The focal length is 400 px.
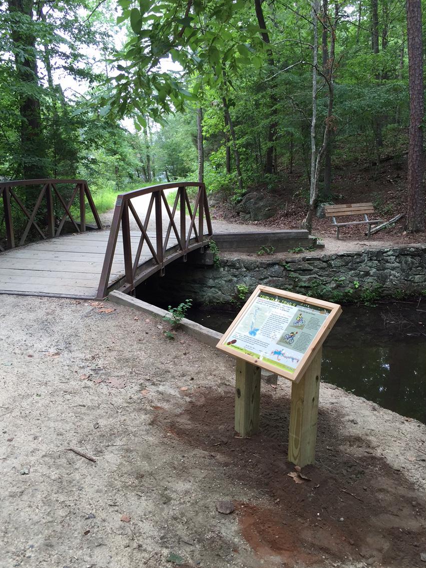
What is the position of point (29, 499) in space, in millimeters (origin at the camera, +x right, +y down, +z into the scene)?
(-946, 1113, 2047)

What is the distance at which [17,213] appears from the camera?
9245 mm

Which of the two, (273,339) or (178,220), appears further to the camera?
(178,220)

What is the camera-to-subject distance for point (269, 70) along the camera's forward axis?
11299 mm

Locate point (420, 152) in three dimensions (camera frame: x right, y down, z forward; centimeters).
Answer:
(501, -317, 979)

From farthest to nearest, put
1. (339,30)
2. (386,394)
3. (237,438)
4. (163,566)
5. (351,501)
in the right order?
1. (339,30)
2. (386,394)
3. (237,438)
4. (351,501)
5. (163,566)

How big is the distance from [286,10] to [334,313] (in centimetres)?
1345

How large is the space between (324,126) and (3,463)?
12105 millimetres

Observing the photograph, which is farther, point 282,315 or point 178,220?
point 178,220

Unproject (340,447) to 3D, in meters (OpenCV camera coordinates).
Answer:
(0.93, 1.19, 2.92)

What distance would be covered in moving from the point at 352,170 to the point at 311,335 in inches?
530

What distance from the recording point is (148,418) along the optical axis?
293 centimetres

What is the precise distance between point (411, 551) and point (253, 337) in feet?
4.41

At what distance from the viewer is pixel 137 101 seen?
2669 mm

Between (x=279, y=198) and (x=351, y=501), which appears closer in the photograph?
(x=351, y=501)

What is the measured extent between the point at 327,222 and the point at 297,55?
16.4 ft

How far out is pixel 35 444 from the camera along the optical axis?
2.49 metres

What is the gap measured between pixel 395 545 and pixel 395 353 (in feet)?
16.8

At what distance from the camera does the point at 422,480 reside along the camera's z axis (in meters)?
2.65

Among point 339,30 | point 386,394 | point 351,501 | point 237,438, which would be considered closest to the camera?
point 351,501

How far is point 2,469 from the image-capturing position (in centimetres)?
225

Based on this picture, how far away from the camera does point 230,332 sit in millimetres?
2593

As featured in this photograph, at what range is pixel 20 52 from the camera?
23.0ft
